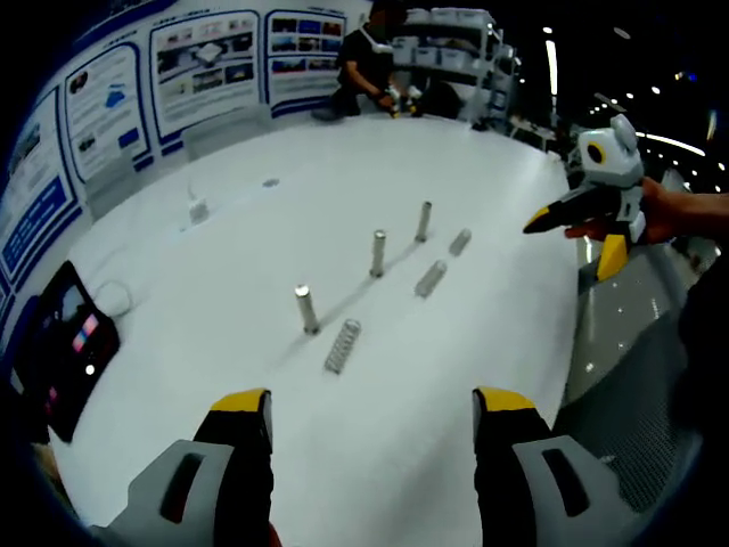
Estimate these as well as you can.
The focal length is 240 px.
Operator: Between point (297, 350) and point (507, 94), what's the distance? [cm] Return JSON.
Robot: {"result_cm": 365}
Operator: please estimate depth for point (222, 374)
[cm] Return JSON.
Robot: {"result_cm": 18}
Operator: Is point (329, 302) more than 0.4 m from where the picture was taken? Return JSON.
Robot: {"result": false}
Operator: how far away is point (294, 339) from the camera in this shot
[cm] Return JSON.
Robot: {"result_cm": 22}
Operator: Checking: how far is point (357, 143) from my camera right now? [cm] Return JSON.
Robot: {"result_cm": 69}
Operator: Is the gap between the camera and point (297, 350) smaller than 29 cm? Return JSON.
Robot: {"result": true}
